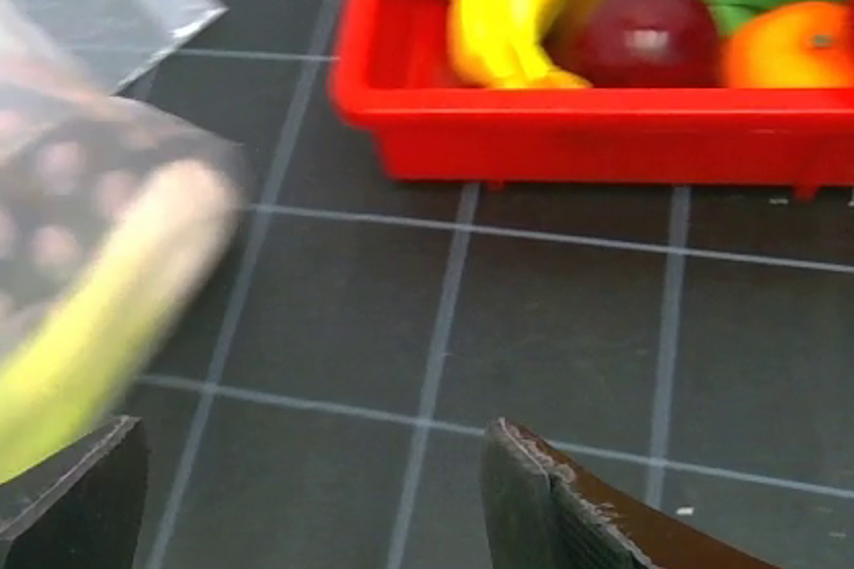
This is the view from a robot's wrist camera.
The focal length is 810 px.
For the apple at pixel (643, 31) to come late in a sideways sweep across the picture, which side should the sweep start on, left or right?
(A) right (B) left
B
Select false or true: in the wrist camera view, the gripper is to the left of the apple.
(A) false (B) true
B
